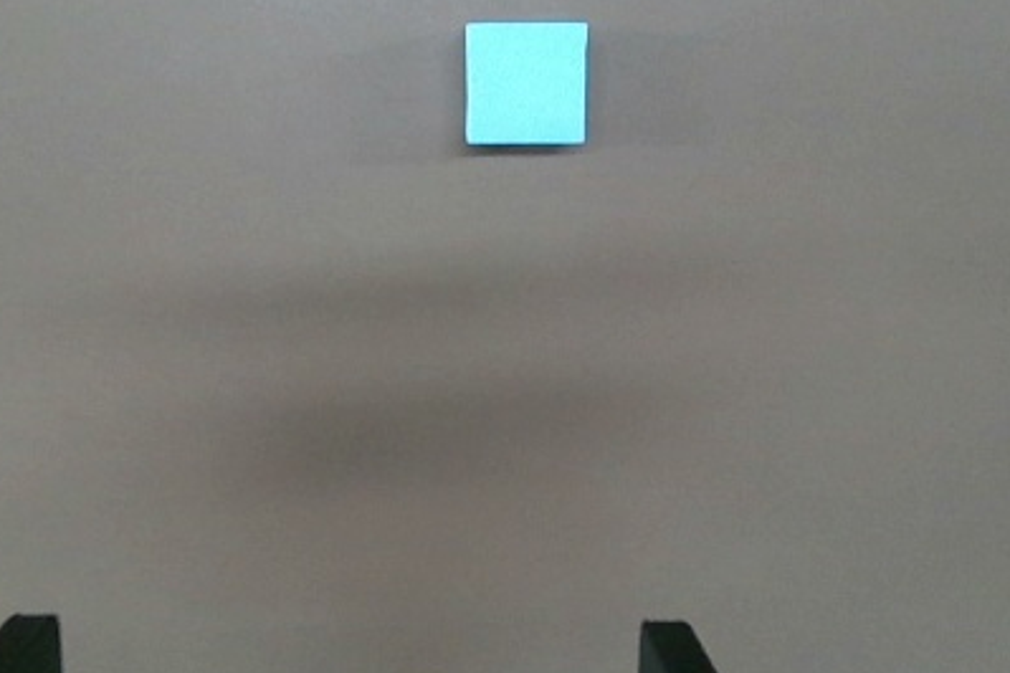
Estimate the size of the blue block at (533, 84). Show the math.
Actual span ≈ 6.1 cm
Edges: (467, 84), (586, 84)
Span in the image = 586 - 467 = 119 px
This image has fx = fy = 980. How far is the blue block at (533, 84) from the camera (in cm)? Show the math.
Depth = focal length × actual span / span in the image = 980 × 6.1 / 119 = 50.2 cm
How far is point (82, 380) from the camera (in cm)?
58.4
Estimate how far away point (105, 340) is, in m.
0.58
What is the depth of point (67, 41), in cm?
53.8
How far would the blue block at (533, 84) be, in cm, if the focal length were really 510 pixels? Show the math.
Depth = focal length × actual span / span in the image = 510 × 6.1 / 119 = 26.1 cm
